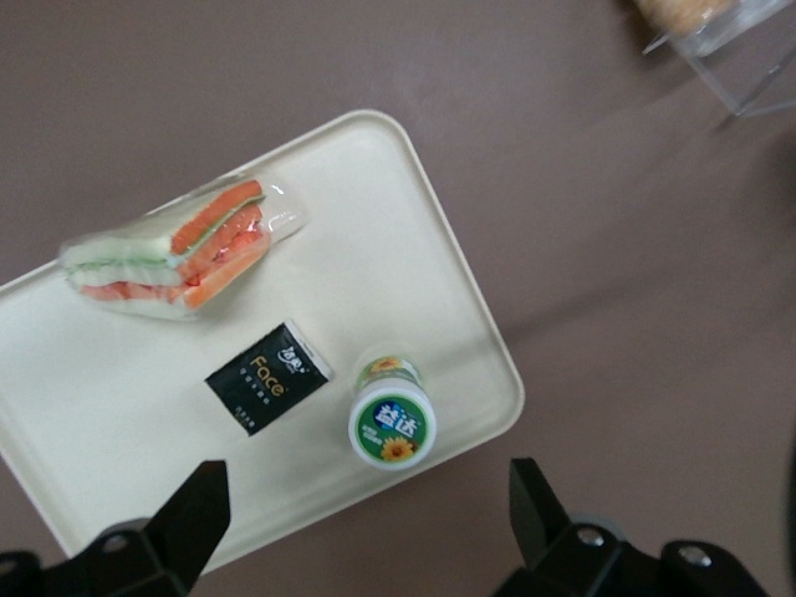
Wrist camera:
**Is the tray at (373, 223) still farther away than 300 millimeters along the line the tool tip is pointing?**
Nope.

**How much farther forward along the gripper's axis is the gum at (391, 422) than the fingertips? [mm]**
133 millimeters.

